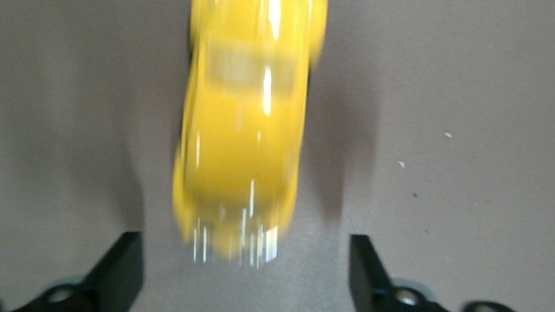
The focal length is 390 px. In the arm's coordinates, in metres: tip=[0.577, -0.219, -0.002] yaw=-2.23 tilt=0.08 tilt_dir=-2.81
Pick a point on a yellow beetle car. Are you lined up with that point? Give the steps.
Yellow beetle car: pixel (249, 119)
Where the gripper would land: (249, 245)
Error right in the picture ≈ 0.001 m
Error up in the picture ≈ 0.061 m
Picture right, in the arm's axes = (cos(yaw), sin(yaw)) = (cos(-2.23), sin(-2.23)) = (-0.612, -0.790)
Picture up, in the arm's axes = (-sin(yaw), cos(yaw)) = (0.790, -0.612)
Move = error right · picture right + error up · picture up = 0.001 · (-0.612, -0.790) + 0.061 · (0.790, -0.612) = (0.048, -0.038) m
Target = tip + move = (0.577, -0.219) + (0.048, -0.038) = (0.625, -0.257) m
Length of the move = √(0.048² + (-0.038)²) = 0.061 m
Lined up (within 0.02 m)? 0.061 ≥ 0.02, so no
